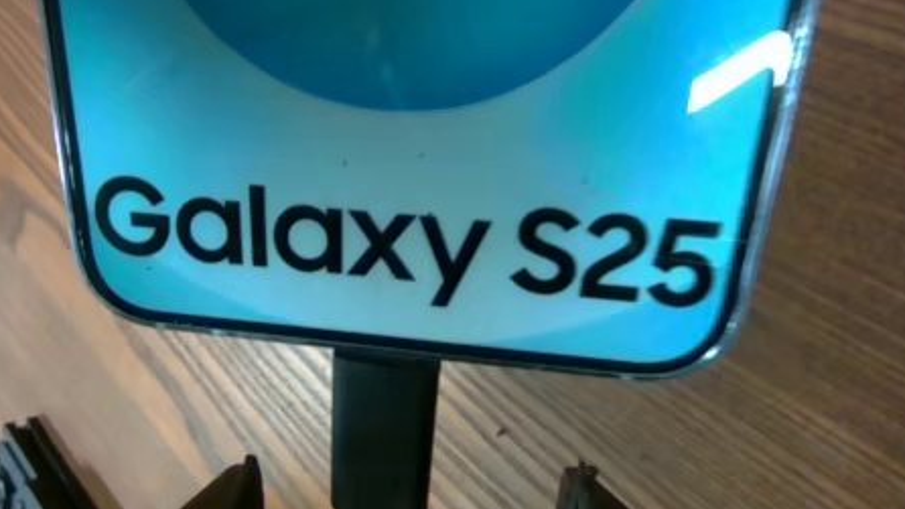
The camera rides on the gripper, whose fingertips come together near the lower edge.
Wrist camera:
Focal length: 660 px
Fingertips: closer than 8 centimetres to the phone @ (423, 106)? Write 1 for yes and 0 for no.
1

